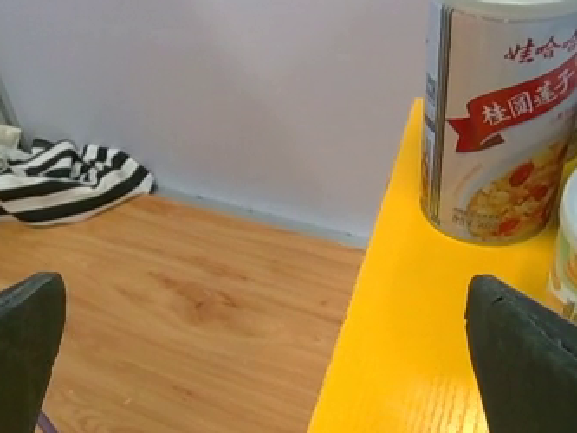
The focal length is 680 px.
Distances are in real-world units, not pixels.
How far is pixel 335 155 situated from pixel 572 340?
0.706m

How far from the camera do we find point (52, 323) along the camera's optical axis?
0.146 m

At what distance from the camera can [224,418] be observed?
0.662 metres

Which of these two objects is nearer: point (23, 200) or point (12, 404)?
point (12, 404)

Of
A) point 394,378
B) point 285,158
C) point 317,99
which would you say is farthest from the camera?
point 285,158

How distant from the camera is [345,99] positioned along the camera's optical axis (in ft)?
2.455

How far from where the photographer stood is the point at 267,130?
0.829m

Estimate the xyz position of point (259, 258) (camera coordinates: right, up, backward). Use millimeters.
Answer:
(-36, -52, -831)

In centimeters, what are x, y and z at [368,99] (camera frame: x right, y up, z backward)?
(8.7, 12.8, -73.5)

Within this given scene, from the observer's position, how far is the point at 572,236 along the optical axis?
7.90 inches

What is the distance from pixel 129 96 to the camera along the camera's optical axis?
2.971ft

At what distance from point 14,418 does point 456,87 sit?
0.687ft

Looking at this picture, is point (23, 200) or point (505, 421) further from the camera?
point (23, 200)

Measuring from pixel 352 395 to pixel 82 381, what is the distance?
0.523m

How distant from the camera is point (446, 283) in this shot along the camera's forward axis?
0.987 feet

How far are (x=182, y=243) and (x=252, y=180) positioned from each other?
0.122 meters

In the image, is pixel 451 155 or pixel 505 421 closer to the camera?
pixel 505 421

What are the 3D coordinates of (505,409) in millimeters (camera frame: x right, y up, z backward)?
(40, -35, -124)

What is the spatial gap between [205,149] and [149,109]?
0.093m

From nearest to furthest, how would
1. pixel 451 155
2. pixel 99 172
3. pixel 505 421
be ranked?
pixel 505 421 → pixel 451 155 → pixel 99 172

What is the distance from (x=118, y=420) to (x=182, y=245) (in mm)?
256

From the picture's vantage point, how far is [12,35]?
3.065 ft

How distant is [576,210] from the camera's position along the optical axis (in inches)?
7.97
